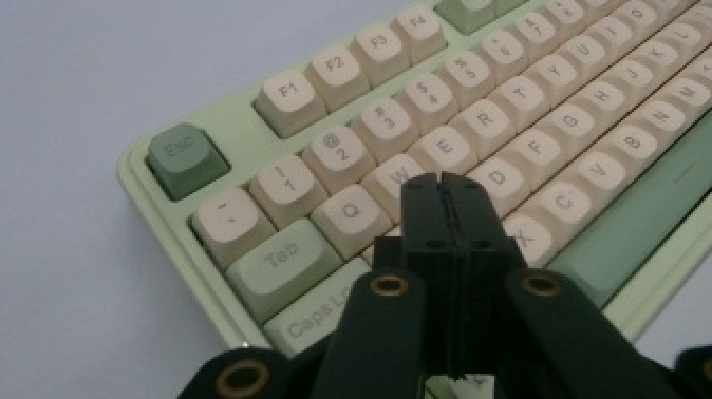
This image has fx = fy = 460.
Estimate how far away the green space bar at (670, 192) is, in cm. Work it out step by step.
Actual size ~ 1.7 cm
Edges: (646, 169), (687, 209)
Apparent size = sqrt((687 - 646)**2 + (209 - 169)**2) = 57 px
Depth = focal length * actual size / apparent size = 460 * 1.7 / 57 = 13.7 cm
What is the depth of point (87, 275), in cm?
14.9
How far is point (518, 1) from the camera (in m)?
0.19
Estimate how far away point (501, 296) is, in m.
0.07
